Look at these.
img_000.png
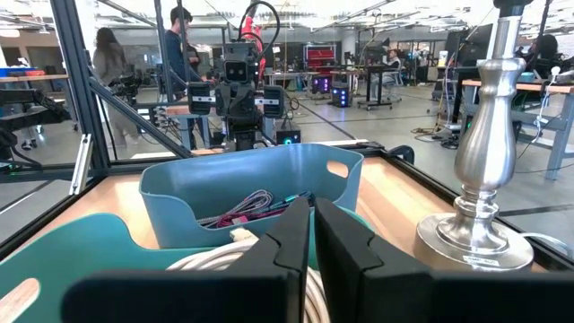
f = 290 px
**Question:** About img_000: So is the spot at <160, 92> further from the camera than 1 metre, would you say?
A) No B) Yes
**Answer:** B

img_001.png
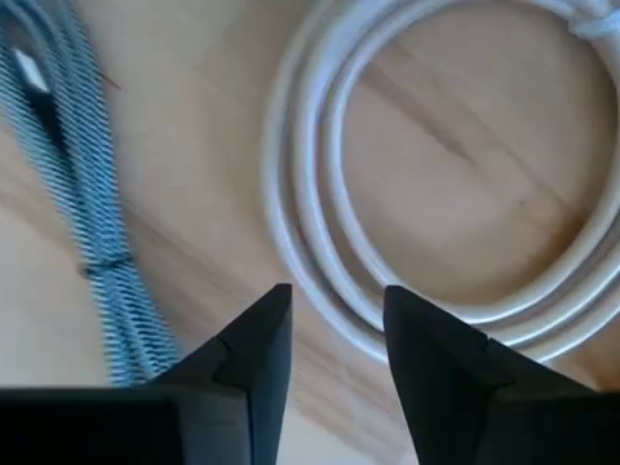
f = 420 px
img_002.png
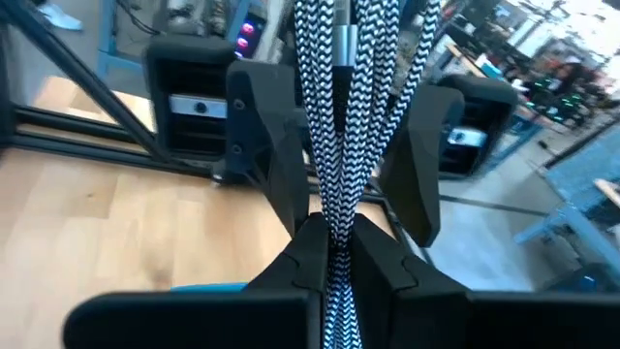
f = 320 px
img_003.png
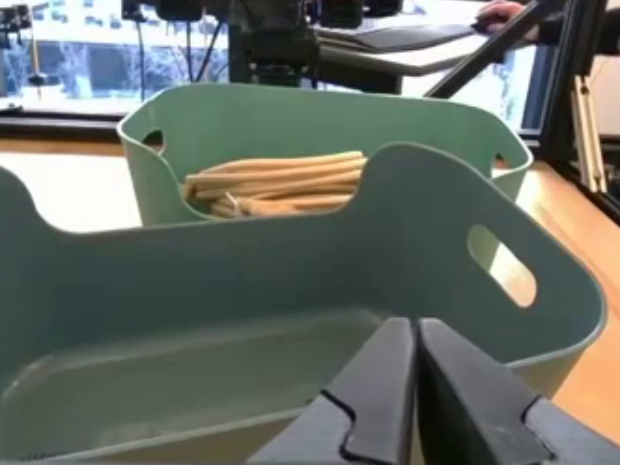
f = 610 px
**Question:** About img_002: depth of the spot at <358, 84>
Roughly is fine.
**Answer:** 0.1 metres

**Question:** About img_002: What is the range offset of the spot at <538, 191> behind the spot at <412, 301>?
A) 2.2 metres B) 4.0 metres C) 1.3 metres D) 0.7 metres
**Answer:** B

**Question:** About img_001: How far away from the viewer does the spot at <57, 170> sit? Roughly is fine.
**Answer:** 0.1 metres

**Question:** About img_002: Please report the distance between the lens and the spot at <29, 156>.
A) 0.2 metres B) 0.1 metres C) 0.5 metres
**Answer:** C

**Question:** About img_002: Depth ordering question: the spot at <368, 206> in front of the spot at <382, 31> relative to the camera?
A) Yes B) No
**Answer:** B

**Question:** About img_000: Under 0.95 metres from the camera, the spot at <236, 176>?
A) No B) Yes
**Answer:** B

